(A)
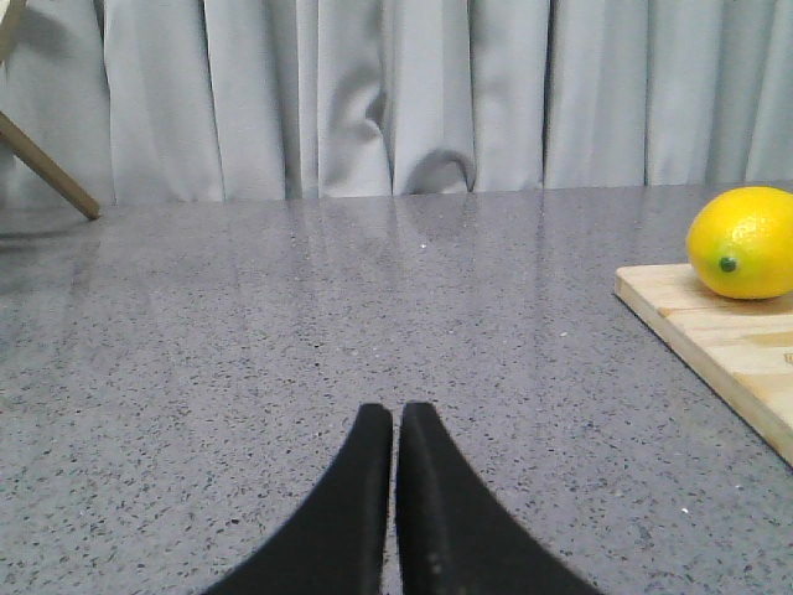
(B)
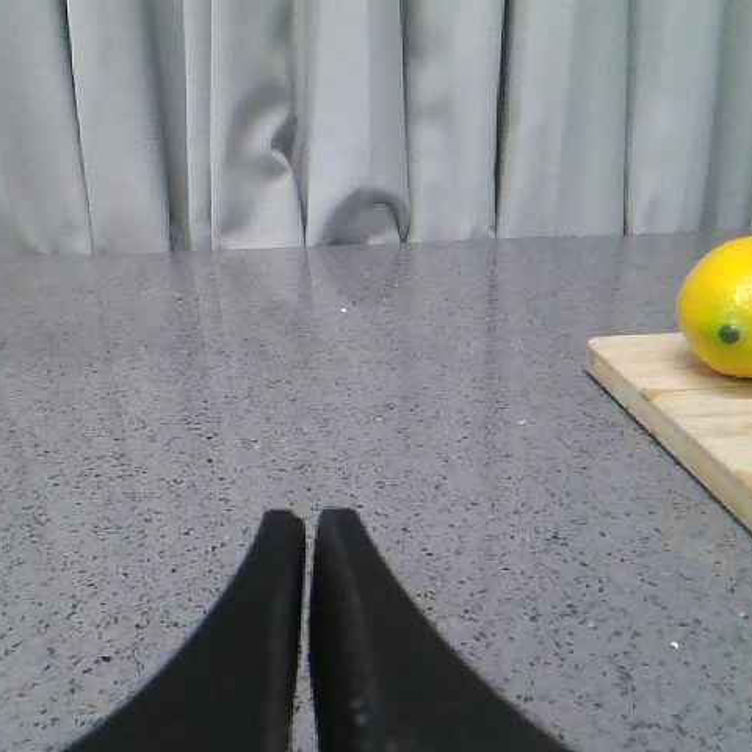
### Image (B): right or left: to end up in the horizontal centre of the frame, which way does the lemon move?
left

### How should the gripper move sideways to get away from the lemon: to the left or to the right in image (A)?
left

